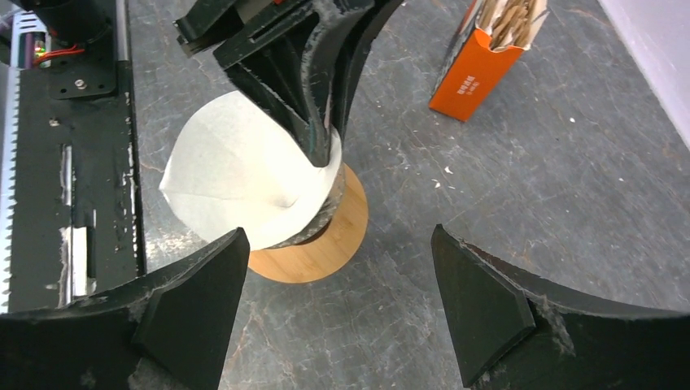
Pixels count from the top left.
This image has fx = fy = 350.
(1) how much further forward from the jaw tips to the white paper coffee filter near (242, 180)
Report lengths in cm. Roughly is fine.
Solution: 7
(2) How much further along its pointing direction must the tool tip go to reach the level of the orange filter box near (475, 68)? Report lengths in cm. Roughly is fine.
Solution: 25
(3) Quick one: lateral offset from the jaws to the orange filter box near (475, 68)? Report lengths in cm. Roughly is fine.
Solution: 14 to the right
(4) Should the end effector go left or right so it's aligned with the white paper coffee filter near (242, 180)?
Solution: left
